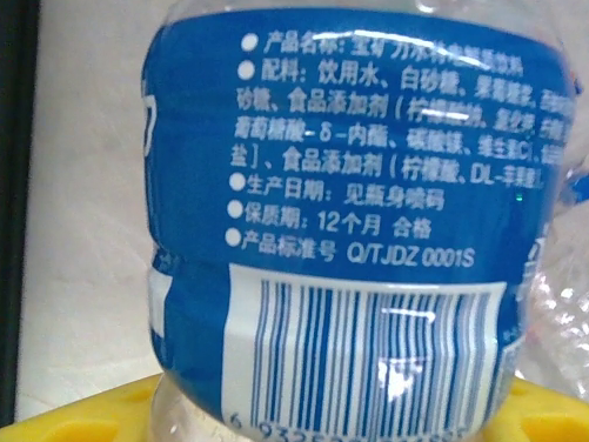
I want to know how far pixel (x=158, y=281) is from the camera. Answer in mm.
From the viewpoint of this photo, pixel (x=158, y=281) is 71mm away.
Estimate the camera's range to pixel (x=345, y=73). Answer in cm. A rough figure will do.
Pixel (x=345, y=73) lies at roughly 5cm from the camera.
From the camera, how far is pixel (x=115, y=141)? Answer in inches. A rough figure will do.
From the viewpoint of this photo, pixel (x=115, y=141) is 12in away.
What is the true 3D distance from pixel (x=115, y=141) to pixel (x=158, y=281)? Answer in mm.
The direct distance between pixel (x=115, y=141) and pixel (x=158, y=281) works out to 270mm.
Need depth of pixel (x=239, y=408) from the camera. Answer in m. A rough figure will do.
From where the picture was taken, pixel (x=239, y=408) is about 0.06m away.
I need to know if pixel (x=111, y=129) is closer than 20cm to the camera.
no
